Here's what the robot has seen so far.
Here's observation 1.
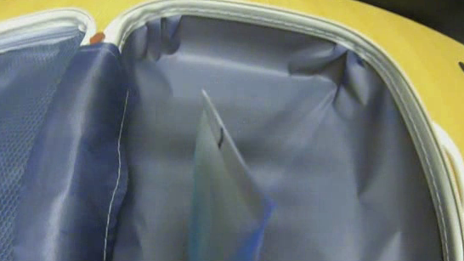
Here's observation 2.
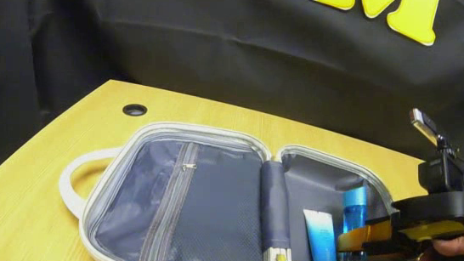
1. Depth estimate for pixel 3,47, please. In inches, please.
approximately 19.8 inches
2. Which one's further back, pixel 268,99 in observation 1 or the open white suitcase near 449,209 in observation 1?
pixel 268,99 in observation 1
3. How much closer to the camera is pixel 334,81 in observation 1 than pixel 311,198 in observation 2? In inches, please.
7.8 inches
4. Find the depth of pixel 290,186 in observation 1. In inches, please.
approximately 7.2 inches
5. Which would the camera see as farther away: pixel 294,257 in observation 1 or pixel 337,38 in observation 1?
pixel 337,38 in observation 1
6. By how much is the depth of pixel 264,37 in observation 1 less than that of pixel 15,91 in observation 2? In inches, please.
14.8 inches
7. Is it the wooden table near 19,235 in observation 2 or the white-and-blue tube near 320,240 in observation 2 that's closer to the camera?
the wooden table
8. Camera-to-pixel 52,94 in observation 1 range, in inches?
approximately 6.1 inches
